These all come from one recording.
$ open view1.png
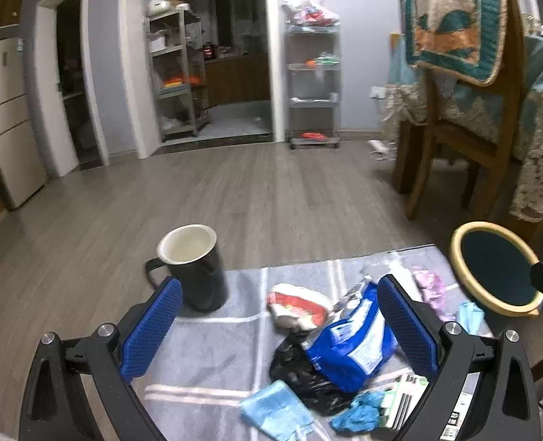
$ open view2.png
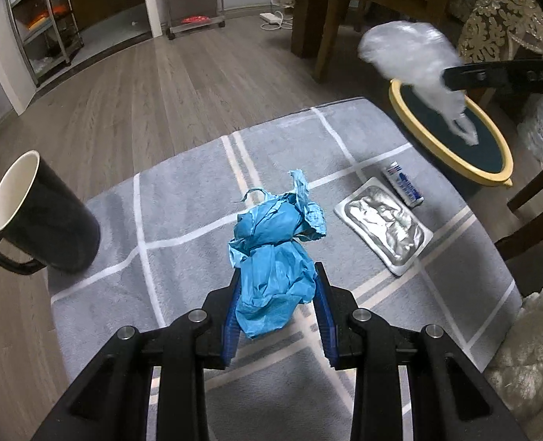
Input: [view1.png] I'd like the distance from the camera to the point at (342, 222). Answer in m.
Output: about 0.892 meters
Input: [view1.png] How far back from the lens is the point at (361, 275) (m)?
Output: about 0.387 meters
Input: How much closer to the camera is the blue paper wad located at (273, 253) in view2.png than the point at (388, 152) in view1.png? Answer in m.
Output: 1.336 meters
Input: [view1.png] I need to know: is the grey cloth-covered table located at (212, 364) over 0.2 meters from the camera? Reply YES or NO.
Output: YES
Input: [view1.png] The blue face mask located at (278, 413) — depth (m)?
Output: about 0.204 meters
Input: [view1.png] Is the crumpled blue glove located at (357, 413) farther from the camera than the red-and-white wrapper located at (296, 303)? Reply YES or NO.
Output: NO
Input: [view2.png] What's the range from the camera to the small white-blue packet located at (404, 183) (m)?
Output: about 0.246 meters
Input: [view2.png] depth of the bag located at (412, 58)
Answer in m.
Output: about 0.124 meters
